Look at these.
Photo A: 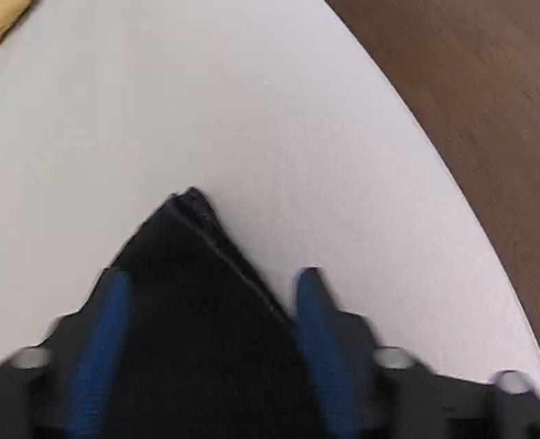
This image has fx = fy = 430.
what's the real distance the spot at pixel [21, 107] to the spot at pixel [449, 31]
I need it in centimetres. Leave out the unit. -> 85.5
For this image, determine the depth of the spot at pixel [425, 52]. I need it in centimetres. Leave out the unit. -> 83.9
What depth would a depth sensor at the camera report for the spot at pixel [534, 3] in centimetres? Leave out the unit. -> 72.2
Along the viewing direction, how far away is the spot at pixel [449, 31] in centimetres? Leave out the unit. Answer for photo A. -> 82.3
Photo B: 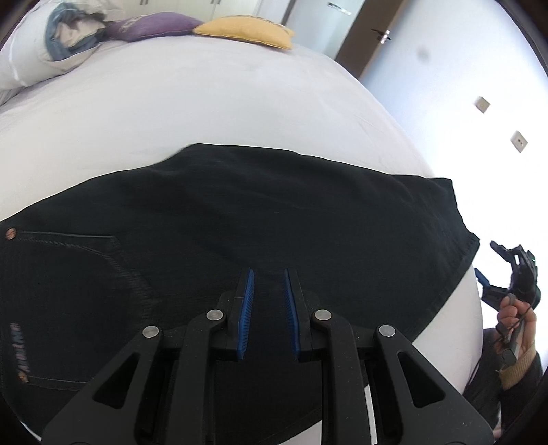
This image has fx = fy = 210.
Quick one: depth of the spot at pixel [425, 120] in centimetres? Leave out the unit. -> 116.0
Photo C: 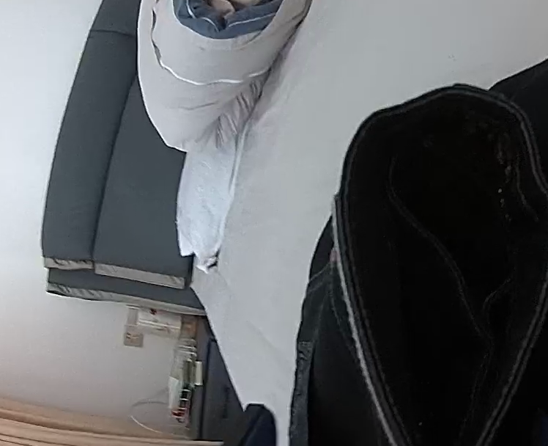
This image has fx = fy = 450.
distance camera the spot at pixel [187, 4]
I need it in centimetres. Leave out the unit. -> 79.6
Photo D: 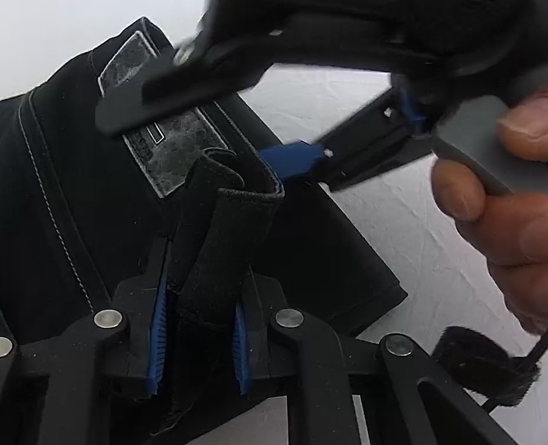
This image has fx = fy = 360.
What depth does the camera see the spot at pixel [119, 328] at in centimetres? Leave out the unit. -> 7.7
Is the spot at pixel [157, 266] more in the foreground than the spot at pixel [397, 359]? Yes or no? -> No.
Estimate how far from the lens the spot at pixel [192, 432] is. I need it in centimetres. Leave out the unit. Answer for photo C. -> 184.1
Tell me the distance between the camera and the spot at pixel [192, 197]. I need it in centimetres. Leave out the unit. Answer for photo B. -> 18.0
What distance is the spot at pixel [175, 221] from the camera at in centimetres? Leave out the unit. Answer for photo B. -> 16.8
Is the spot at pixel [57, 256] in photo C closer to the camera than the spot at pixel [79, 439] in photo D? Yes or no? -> No.
